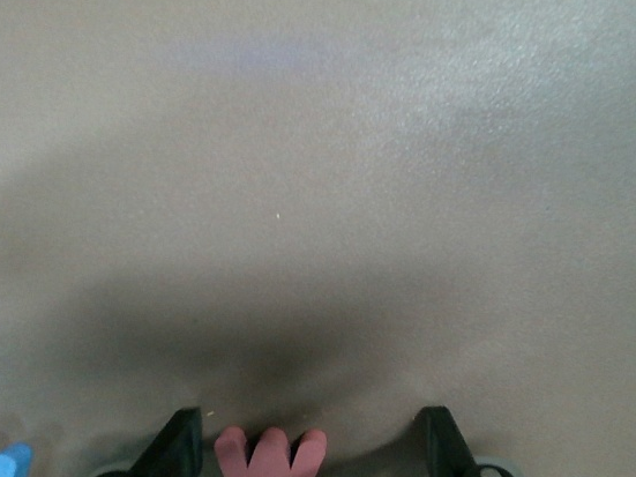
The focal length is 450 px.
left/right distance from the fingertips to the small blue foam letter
102 mm to the left.

